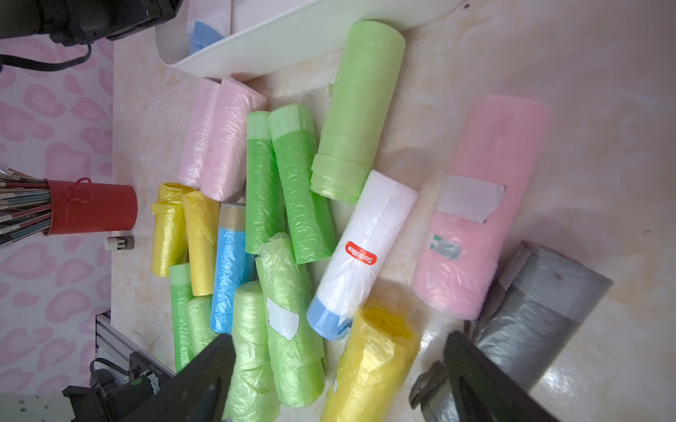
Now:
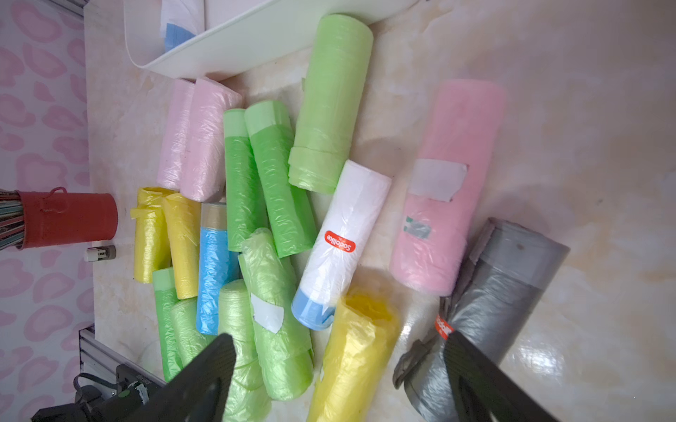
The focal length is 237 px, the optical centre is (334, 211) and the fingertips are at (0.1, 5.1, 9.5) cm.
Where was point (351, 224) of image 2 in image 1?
[374, 236]
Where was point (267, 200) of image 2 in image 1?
[287, 205]
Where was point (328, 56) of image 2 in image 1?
[358, 63]
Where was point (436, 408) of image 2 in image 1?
out of view
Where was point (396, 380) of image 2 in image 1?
[413, 400]
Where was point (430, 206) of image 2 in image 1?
[461, 226]
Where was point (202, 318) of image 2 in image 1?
[216, 316]
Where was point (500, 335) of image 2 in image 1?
[530, 366]
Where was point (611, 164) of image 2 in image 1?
[662, 193]
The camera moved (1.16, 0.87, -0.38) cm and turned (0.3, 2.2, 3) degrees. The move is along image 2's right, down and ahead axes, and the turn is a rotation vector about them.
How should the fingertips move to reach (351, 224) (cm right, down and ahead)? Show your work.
Same point in image 1: (374, 236)
Lens distortion: small
Without the rotation = (374, 236) rotated by (-0.3, -2.2, -3) degrees = (366, 235)
Parallax in x = 366 - 351 = 15 px
Pixels from centre = 366 - 334 = 32 px
Depth = (focal length * move right - pixels from centre * move ahead) / parallax = (237 * 1.16 - 32 * (-0.38)) / 15 = (274.92 - (-12.16)) / 15 = 287.08 / 15 = 19.1 cm
Right of the camera = (x - centre x) * depth / focal length = (351 - 334) * 19.1 / 237 = 1.4 cm
Down from the camera = (y - centre y) * depth / focal length = (224 - 211) * 19.1 / 237 = 1.0 cm
Offset = (right, down, depth) - fingertips = (1.4, 1.0, 19.1) - (0.1, 5.1, 9.5) = (1.3, -4.1, 9.6) cm
Would closing now pinch that exact spot? no
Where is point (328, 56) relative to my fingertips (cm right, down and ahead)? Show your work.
Same point in image 1: (358, 63)
Lens distortion: small, but non-square pixels can throw off triangulation
Depth by eye ≈ 19.5 cm
Right of the camera ≈ -0.5 cm
Down from the camera ≈ -11.9 cm
Offset = (right, down, depth) - fingertips = (-0.5, -11.9, 19.5) - (0.1, 5.1, 9.5) = (-0.6, -17.0, 10.0) cm
Would closing now pinch that exact spot? no
